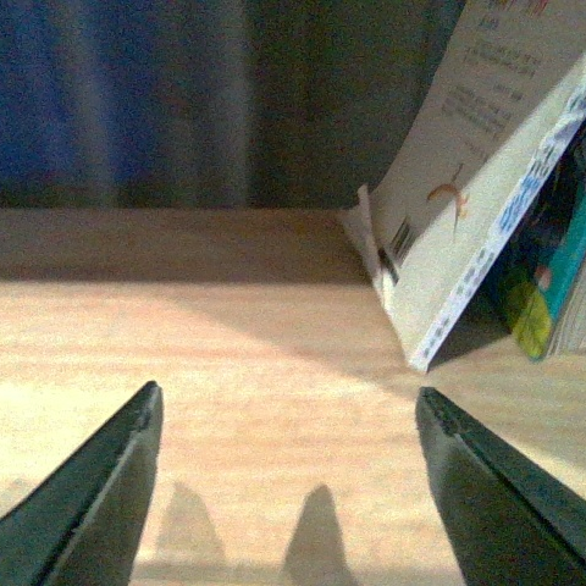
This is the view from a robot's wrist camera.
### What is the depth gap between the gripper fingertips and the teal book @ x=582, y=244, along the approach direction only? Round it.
0.11m

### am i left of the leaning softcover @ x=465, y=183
Yes

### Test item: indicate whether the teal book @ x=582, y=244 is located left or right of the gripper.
Right

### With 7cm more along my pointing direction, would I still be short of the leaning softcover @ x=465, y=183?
Yes

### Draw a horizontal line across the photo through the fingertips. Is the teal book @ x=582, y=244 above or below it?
Above

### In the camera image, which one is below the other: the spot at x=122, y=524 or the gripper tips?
The spot at x=122, y=524

